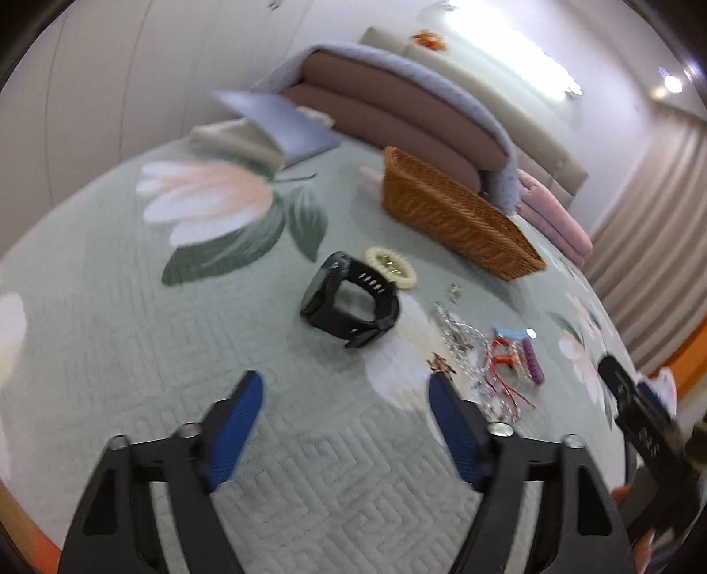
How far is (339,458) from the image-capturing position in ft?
0.413

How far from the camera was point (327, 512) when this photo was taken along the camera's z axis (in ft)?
0.341

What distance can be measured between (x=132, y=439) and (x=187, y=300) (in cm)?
9.1

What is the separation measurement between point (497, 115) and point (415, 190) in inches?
66.68

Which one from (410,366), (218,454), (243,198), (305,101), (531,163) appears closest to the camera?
(218,454)

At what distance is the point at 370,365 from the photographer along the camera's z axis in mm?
174

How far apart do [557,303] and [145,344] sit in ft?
2.144

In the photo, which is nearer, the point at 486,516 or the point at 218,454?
the point at 486,516

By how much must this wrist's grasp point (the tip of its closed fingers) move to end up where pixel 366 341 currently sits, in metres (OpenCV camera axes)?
(0.012, -0.009, 0.044)

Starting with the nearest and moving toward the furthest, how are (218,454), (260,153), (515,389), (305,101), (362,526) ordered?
(218,454) < (362,526) < (515,389) < (260,153) < (305,101)

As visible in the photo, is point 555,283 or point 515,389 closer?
point 515,389

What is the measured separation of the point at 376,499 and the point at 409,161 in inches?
18.38

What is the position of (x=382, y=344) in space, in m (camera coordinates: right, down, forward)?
(0.024, 0.030, 0.190)

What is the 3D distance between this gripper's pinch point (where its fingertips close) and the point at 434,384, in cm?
4.4

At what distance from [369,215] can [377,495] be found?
0.291m

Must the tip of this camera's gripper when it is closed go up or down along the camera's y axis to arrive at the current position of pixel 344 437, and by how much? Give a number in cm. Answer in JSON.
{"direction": "down", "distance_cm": 3.9}

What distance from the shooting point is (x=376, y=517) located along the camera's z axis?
4.28 inches

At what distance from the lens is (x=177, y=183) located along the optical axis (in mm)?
221

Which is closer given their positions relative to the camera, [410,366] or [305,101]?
[410,366]

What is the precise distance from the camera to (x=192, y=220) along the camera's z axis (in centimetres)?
19.5

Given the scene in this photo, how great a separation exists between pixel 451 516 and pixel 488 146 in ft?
2.694

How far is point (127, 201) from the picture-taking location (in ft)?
0.580

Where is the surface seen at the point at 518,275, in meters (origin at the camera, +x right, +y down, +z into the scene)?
(0.259, -0.040, 0.355)

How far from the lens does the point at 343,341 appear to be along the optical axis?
0.178 m

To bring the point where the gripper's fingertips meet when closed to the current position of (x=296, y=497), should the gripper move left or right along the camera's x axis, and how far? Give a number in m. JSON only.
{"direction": "left", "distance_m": 0.024}

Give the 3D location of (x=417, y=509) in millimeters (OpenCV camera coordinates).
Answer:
(39, 117, 117)

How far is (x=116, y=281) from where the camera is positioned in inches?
5.14
